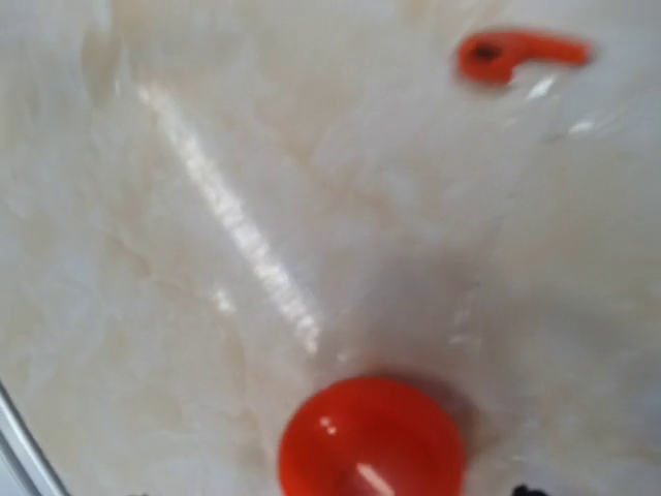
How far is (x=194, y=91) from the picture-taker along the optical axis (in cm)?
14.4

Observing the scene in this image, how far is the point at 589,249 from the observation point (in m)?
0.121

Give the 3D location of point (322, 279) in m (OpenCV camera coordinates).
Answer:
(-0.001, 0.008, 0.141)

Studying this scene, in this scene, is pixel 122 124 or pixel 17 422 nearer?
pixel 122 124

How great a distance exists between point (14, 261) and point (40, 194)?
0.028m

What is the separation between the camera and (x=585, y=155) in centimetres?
11.9

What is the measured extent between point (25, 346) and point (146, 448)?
6.0 centimetres

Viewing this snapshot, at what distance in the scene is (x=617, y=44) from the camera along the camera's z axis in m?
0.113

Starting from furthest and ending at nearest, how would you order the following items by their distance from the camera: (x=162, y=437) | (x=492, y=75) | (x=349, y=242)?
(x=162, y=437) → (x=349, y=242) → (x=492, y=75)

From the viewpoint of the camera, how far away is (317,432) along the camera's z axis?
0.417ft

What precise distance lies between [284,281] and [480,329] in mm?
54

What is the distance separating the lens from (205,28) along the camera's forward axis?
14.1 centimetres

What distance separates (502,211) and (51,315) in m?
0.149

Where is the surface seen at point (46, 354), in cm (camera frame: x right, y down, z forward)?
(-9.9, 3.8, 17.2)

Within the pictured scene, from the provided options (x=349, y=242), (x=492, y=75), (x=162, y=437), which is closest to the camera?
(x=492, y=75)

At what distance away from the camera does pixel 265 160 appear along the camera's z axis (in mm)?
141

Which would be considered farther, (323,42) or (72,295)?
(72,295)

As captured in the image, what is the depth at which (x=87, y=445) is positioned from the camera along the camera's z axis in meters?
0.172

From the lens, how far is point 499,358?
130 mm

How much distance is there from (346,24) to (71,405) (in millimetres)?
154

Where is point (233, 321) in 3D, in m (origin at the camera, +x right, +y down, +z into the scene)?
(-0.026, 0.021, 0.150)

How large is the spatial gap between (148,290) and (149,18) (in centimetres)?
8.3

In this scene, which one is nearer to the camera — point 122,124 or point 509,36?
point 509,36
